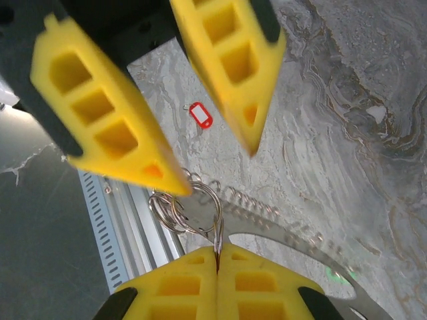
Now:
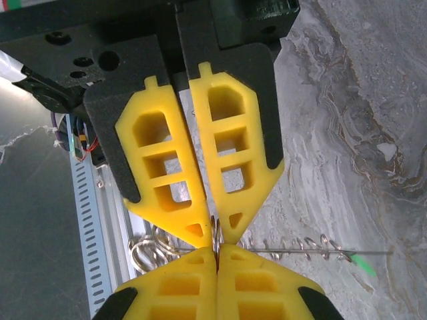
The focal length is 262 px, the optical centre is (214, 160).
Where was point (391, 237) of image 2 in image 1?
[392, 197]
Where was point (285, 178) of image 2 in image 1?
[280, 156]
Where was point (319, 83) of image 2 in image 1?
[301, 58]
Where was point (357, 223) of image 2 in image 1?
[356, 189]
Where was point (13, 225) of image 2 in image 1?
[35, 240]
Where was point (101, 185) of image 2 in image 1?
[108, 191]
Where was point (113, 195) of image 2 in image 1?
[121, 199]
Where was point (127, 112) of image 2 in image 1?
moved
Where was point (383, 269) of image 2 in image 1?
[388, 230]
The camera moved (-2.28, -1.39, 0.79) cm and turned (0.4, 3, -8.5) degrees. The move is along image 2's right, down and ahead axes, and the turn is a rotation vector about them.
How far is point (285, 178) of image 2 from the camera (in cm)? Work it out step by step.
In image 1: (280, 156)
Lens distortion: small
Corrected for the turn = (280, 156) rotated by (-0.4, -3, 8.5) degrees = (265, 167)
Shift in x = 265 - 285 = -20 px
Pixels from centre = 265 - 214 = 51 px
Depth = (focal length * move right - pixels from centre * move ahead) / shift = (262 * (-2.28) - 51 * 0.79) / (-20) = (-597.36 - 40.29) / (-20) = -637.65 / (-20) = 31.9 cm
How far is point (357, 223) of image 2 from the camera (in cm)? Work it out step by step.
In image 1: (356, 189)
Lens distortion: small
Corrected for the turn = (356, 189) rotated by (-0.4, -3, 8.5) degrees = (333, 209)
Shift in x = 333 - 357 = -24 px
Pixels from centre = 333 - 214 = 119 px
Depth = (focal length * move right - pixels from centre * move ahead) / shift = (262 * (-2.28) - 119 * 0.79) / (-24) = (-597.36 - 94.01) / (-24) = -691.37 / (-24) = 28.8 cm
